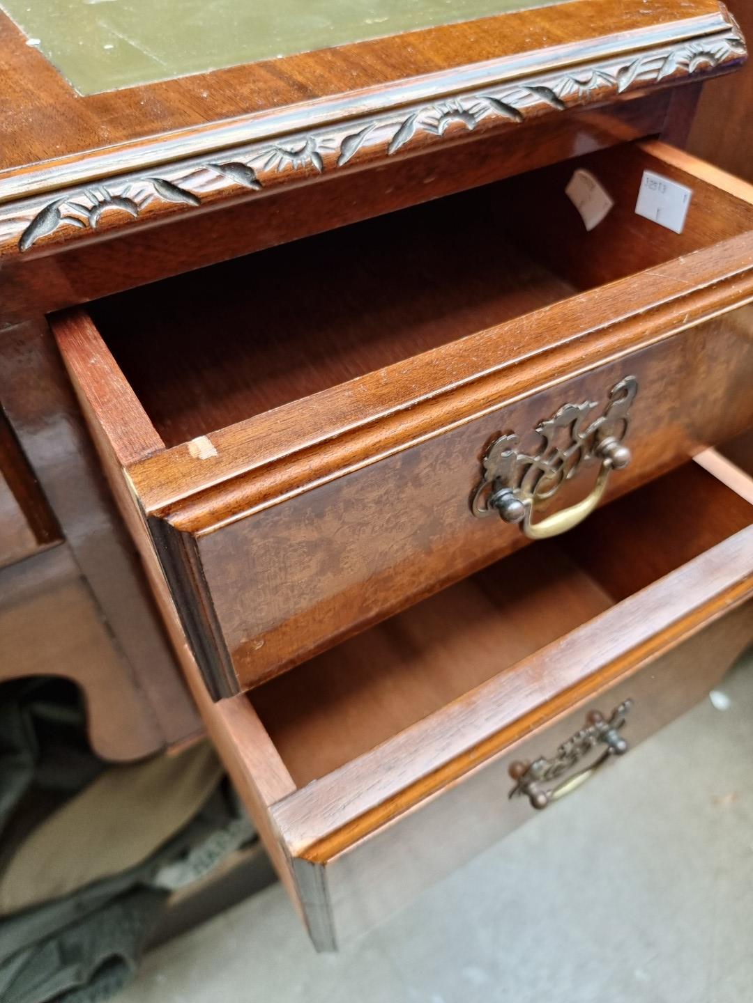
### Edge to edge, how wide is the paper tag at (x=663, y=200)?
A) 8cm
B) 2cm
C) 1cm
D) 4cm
D

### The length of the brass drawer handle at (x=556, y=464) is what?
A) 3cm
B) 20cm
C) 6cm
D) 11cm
D

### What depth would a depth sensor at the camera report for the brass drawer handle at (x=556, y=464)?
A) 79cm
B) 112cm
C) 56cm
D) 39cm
C

